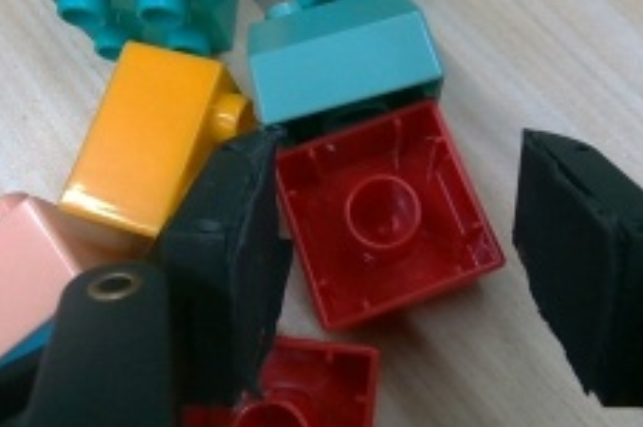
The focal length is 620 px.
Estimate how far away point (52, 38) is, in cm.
14.8
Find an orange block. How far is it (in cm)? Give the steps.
Position in the image: (172, 112)
Edges: (128, 228), (201, 58)
Size in pixels = sqrt((201 - 128)^2 + (228 - 58)^2) = 185 px
Physical size: about 3.1 cm
Depth = focal length * physical size / size in pixels = 620 * 3.1 / 185 = 10.4 cm
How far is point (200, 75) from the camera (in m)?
0.107
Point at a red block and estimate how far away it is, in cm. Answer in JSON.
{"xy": [394, 240], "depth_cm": 10.7}
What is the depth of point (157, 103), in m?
0.105
